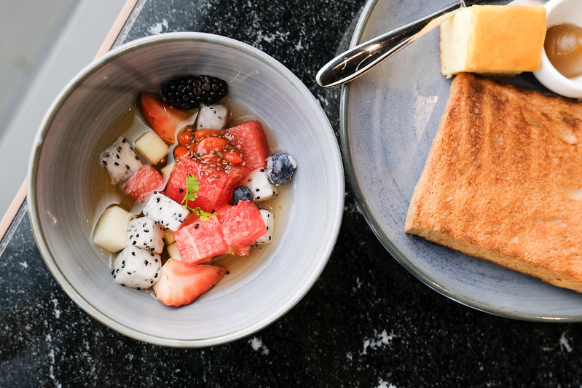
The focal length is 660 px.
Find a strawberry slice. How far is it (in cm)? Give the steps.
Position in the image: (185, 282)
Edges: (154, 290), (226, 270)
Apparent size = sqrt((226 - 154)^2 + (290 - 270)^2) = 75 px
True size: about 3.9 cm
Distance = focal length * true size / apparent size = 660 * 3.9 / 75 = 34.3 cm
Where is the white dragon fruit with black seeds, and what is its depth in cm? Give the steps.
Position in the image: (136, 268)
Edges: (113, 268), (161, 266)
Apparent size = sqrt((161 - 113)^2 + (268 - 266)^2) = 48 px
True size: about 2.5 cm
Distance = focal length * true size / apparent size = 660 * 2.5 / 48 = 34.4 cm
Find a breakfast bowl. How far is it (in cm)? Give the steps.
Position in the image: (91, 190)
Edges: (34, 144), (336, 236)
Apparent size = sqrt((336 - 34)^2 + (236 - 144)^2) = 316 px
True size: about 15.8 cm
Distance = focal length * true size / apparent size = 660 * 15.8 / 316 = 33.0 cm
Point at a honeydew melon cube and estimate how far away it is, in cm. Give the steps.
Position in the image: (111, 229)
Edges: (105, 250), (119, 206)
Apparent size = sqrt((119 - 105)^2 + (250 - 206)^2) = 46 px
True size: about 2.4 cm
Distance = focal length * true size / apparent size = 660 * 2.4 / 46 = 34.4 cm
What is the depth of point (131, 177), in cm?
35.2
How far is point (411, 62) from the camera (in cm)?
36.6
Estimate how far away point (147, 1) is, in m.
0.375
